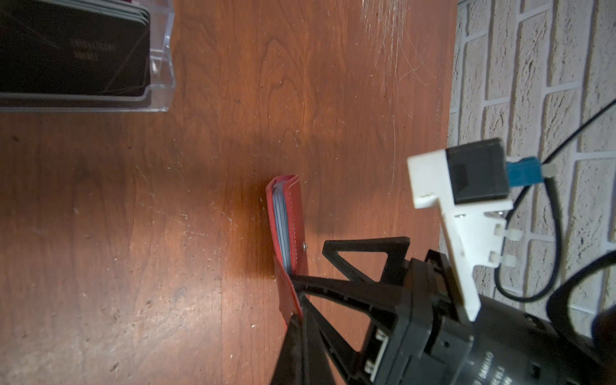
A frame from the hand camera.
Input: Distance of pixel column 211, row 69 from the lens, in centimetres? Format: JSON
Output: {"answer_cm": 16.3}
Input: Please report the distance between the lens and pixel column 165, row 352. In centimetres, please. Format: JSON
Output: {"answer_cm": 15.8}
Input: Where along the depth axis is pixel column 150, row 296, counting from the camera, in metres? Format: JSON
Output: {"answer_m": 0.150}
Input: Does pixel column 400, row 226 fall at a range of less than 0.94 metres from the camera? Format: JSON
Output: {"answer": true}
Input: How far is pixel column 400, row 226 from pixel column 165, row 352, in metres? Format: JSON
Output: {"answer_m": 0.362}
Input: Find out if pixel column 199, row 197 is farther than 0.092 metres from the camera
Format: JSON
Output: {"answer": true}
